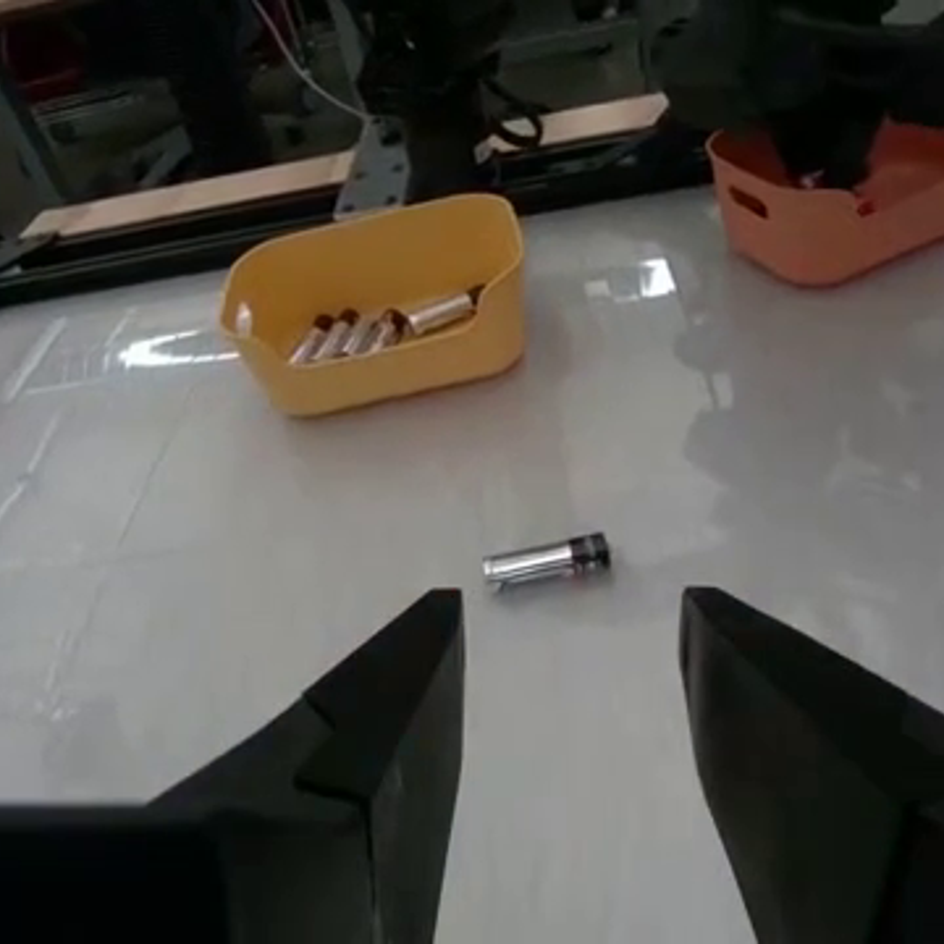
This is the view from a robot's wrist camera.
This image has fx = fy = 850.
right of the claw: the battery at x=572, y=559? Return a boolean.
true
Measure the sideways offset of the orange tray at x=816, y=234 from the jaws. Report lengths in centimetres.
15.0 right
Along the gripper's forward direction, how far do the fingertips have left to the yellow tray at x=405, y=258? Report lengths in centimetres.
39.1
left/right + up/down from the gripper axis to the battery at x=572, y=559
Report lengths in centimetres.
2.1 right, then 8.3 down
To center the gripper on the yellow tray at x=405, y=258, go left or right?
left
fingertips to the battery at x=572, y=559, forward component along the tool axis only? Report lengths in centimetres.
19.6
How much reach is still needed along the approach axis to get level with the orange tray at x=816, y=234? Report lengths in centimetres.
33.5
